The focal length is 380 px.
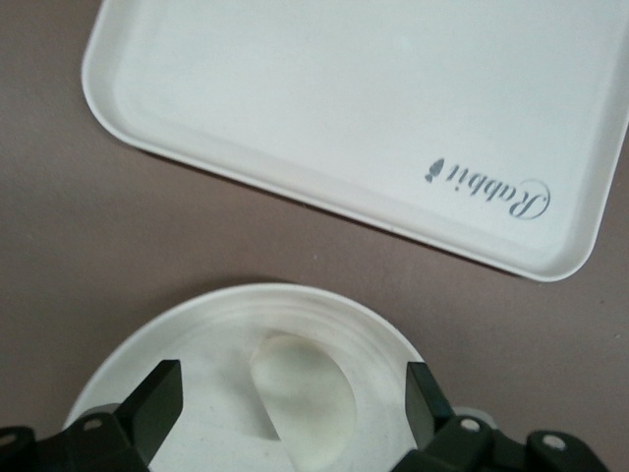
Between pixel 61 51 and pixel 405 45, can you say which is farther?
pixel 405 45

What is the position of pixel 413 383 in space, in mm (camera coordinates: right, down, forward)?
(34, 51, 136)

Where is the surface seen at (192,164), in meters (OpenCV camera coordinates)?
(-0.065, -0.039, 0.197)

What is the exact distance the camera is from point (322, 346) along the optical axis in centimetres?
20.8

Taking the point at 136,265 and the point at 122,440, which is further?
the point at 136,265

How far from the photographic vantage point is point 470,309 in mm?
235

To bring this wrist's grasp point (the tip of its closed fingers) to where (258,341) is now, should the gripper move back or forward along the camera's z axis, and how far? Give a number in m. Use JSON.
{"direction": "forward", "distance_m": 0.040}

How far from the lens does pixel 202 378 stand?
0.653ft

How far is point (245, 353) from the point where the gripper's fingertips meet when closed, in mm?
48

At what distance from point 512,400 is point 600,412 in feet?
0.227

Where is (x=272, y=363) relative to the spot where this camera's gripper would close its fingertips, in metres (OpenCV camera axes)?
(-0.014, 0.004, 0.039)

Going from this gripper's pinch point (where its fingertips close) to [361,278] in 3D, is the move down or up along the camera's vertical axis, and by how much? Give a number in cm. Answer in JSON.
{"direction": "up", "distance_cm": 4.0}

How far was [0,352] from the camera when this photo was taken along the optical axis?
185 millimetres

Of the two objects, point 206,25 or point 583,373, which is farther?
point 583,373

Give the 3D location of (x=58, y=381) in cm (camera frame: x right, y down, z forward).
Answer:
(-13.0, 7.1, 19.0)

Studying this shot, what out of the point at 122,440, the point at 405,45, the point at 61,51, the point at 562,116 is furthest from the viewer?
the point at 562,116

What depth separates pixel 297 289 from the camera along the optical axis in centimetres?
19.9

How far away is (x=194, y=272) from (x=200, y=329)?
3.0 cm

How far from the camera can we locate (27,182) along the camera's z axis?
0.186 metres

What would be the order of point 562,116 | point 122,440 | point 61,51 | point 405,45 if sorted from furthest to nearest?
point 562,116, point 405,45, point 61,51, point 122,440

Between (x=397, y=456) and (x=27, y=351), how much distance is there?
20.2 cm

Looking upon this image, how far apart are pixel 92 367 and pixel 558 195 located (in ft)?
0.954

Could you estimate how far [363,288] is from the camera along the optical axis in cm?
22.1

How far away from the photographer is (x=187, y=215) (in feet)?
0.660

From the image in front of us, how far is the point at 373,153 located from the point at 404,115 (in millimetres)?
30

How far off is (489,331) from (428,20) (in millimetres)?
192

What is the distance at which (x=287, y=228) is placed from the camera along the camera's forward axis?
21.2 centimetres
